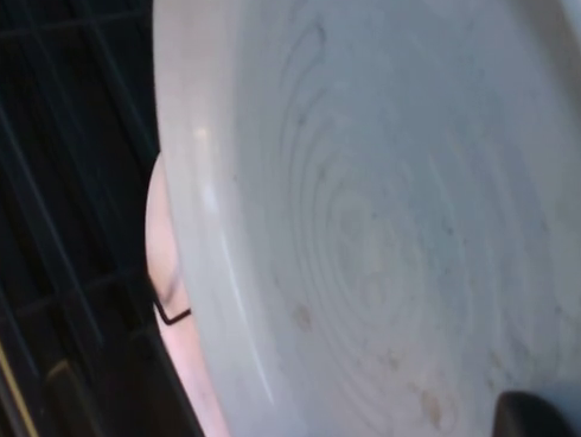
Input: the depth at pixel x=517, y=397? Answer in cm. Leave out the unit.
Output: 11
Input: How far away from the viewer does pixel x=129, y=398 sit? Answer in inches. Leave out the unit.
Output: 13
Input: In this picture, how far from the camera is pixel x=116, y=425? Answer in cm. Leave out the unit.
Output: 33
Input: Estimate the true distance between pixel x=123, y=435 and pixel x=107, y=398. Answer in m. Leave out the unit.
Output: 0.02
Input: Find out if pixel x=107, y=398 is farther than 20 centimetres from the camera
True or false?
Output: True.
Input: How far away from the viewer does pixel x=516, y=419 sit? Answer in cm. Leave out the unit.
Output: 10
